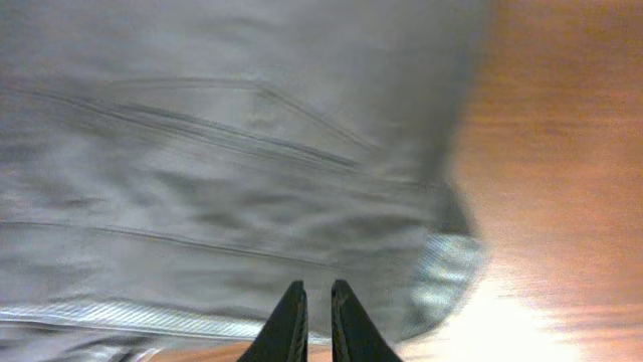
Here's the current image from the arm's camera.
**How far would I have to move to get from point column 263, row 222 to point column 246, row 63 in a straight line, in meters? Round it. Tell me briefly.**
Looks like 0.10 m.

**Give the depth of point column 246, row 63 relative to the camera. Measure in meters. Round it. Tell me briefly.**
Roughly 0.21 m from the viewpoint.

**Please report the distance between the lens and point column 263, row 222. Measure in meters. Round it. Tell me briefly.**
About 0.21 m from the camera.

**What is the depth value of point column 373, row 291, in meters? Round it. Tell me briefly.**
It's 0.22 m away.

**Point column 475, row 154 and point column 61, row 35: which is further from the camera? Tell me briefly.**
Probably point column 475, row 154.

